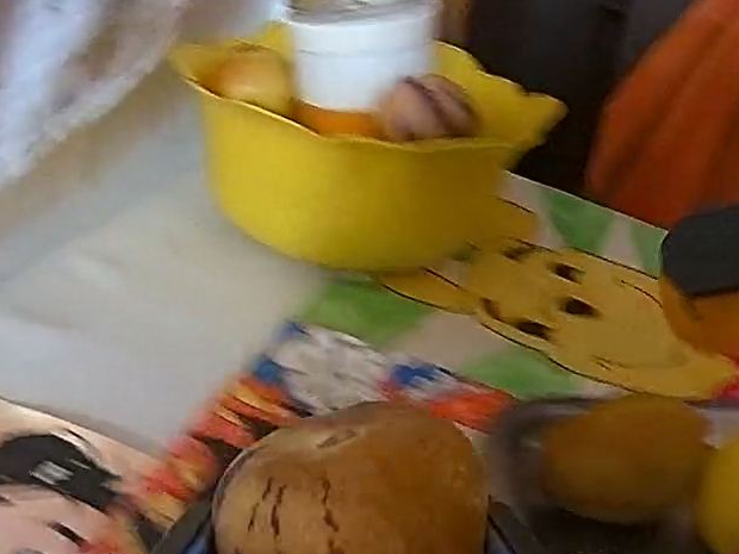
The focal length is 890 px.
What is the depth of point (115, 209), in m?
0.518
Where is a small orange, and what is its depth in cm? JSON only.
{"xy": [726, 325], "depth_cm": 18.8}
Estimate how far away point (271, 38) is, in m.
0.523
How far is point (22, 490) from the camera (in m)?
0.319
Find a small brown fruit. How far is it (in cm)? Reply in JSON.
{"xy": [348, 524], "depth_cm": 11.8}
